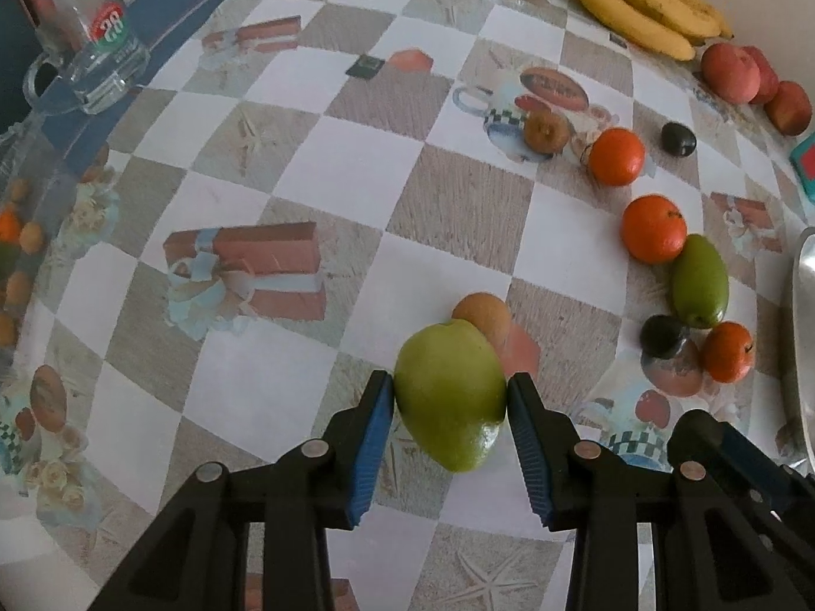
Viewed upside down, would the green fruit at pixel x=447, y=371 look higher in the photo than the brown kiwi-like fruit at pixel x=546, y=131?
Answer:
yes
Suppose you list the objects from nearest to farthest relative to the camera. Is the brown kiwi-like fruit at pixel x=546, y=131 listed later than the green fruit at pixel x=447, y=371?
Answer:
yes
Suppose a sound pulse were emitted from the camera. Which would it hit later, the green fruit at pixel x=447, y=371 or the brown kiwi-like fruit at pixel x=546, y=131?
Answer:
the brown kiwi-like fruit
